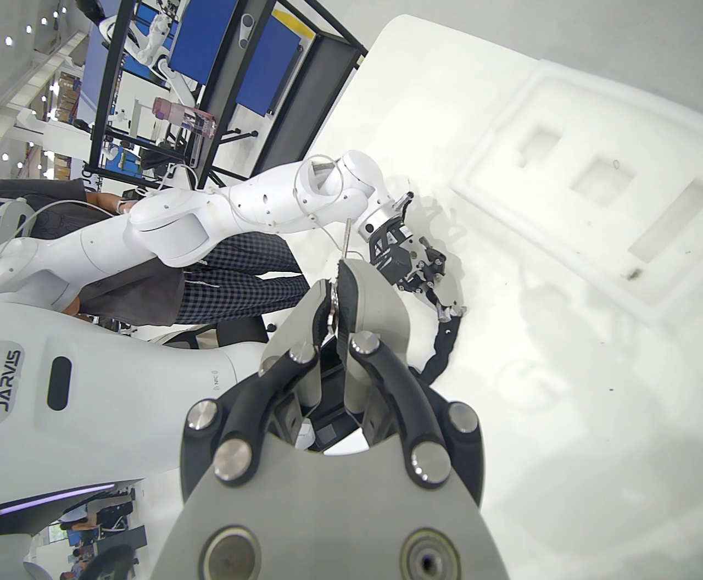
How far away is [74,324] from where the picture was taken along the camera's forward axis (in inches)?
14.81

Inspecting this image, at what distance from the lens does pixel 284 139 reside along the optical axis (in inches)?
51.27

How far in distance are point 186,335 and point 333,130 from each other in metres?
1.367

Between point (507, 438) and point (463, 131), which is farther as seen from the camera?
point (463, 131)

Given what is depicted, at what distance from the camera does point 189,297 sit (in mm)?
844

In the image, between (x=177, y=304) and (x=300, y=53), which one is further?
(x=300, y=53)

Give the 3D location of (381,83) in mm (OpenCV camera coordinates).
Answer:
(90, -449, 579)

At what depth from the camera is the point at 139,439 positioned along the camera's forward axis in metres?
0.374

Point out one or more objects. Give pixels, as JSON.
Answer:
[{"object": "small silver key", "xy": [345, 241]}]

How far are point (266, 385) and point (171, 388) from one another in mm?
466

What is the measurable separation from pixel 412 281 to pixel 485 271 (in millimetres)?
117

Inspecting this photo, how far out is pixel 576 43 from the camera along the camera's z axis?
77.1 centimetres

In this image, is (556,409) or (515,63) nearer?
(556,409)

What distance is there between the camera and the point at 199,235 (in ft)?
1.465

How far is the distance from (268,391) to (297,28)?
2.709 m

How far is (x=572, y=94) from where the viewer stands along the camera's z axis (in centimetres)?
30.7

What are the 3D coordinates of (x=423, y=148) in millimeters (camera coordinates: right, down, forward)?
(157, -254, 495)

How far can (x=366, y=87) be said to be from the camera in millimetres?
611
